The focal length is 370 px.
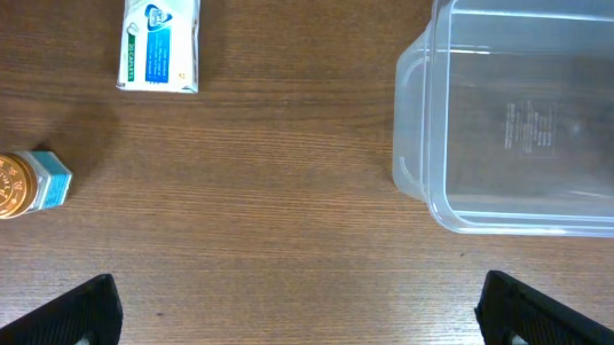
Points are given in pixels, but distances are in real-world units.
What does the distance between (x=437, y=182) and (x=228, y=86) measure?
16.6 centimetres

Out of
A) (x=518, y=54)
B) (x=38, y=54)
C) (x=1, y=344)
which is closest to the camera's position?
(x=1, y=344)

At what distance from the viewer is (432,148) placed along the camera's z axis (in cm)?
19.1

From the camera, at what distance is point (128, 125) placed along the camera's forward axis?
0.887ft

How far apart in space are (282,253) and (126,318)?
0.124 m

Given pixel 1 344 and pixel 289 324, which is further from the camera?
pixel 289 324

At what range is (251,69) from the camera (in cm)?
27.7

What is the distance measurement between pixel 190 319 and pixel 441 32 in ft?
0.838

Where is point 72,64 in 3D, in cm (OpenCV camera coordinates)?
(-17.1, -7.9, 26.6)

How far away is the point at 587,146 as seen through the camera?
30.1cm

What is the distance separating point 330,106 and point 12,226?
0.249 metres

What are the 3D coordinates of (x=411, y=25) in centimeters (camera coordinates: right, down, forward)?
(8.2, -11.4, 28.6)

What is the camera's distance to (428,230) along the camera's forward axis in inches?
11.52

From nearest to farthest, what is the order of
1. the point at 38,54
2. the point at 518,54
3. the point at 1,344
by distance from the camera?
the point at 1,344
the point at 38,54
the point at 518,54

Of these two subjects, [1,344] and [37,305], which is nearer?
[1,344]

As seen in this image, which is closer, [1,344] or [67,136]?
[1,344]

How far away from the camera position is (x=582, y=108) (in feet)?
0.984

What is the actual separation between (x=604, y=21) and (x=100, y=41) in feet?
1.110

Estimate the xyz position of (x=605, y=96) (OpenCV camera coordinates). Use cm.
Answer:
(24.4, -6.2, 30.1)

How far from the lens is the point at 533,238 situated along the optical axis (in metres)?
0.300

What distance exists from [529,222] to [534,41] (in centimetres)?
15.1

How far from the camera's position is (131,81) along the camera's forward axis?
0.239 m

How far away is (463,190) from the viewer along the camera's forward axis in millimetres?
294
